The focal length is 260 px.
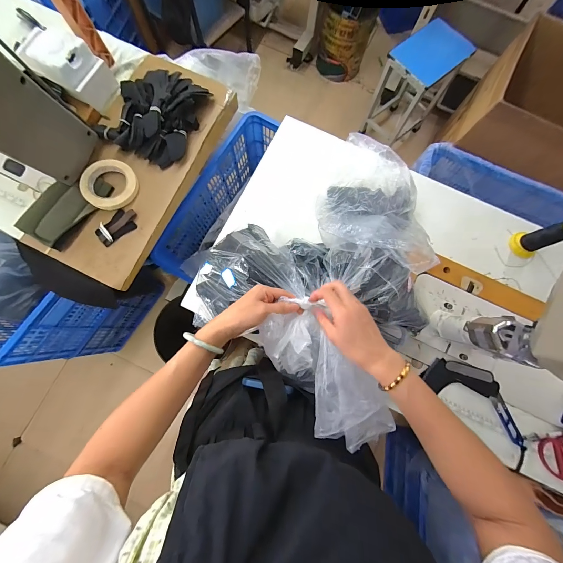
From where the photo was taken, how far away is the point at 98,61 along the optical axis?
1.863ft

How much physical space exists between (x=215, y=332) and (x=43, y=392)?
4.376ft

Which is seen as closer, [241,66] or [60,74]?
[60,74]

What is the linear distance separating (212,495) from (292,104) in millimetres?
1689

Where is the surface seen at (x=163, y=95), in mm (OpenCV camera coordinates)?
(-255, -400, 564)

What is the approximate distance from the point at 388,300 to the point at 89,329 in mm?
1032

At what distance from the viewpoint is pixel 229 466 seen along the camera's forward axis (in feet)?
0.734

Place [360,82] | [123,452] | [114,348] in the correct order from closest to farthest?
[123,452]
[114,348]
[360,82]

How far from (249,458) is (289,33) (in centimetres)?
213.3

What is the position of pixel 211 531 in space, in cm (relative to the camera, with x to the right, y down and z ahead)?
(-4.8, 16.9, 17.7)

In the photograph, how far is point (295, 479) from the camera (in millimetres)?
224

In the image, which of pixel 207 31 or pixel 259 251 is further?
pixel 207 31

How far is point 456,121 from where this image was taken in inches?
48.26

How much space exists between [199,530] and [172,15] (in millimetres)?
1631

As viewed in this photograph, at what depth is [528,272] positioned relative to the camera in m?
0.611

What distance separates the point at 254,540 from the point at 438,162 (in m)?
1.088

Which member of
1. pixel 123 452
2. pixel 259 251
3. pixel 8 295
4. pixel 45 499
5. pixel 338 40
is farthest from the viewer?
pixel 338 40

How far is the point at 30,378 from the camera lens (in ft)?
3.813

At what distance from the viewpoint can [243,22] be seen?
1.416 metres

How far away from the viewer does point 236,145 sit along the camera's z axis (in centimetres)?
87.4

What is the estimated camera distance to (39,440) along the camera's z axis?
113.9cm

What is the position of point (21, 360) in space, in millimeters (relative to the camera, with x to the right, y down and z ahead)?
(-753, 229, 759)
